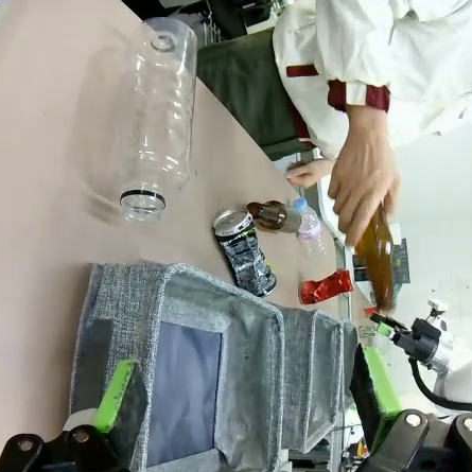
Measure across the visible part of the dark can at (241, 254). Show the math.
Real size ≈ 4.8 cm
Endpoints: (227, 260), (258, 248)
Size in the image = sqrt((258 - 227)^2 + (260 - 248)^2) = 33 px
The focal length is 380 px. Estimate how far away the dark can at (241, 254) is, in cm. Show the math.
Distance = focal length * real size / size in the image = 380 * 4.8 / 33 = 55.3 cm
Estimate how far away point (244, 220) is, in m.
0.503
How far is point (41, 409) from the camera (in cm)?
27.2
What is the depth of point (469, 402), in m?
0.677
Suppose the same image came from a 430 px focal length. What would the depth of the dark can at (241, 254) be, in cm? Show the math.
Distance = focal length * real size / size in the image = 430 * 4.8 / 33 = 62.5 cm
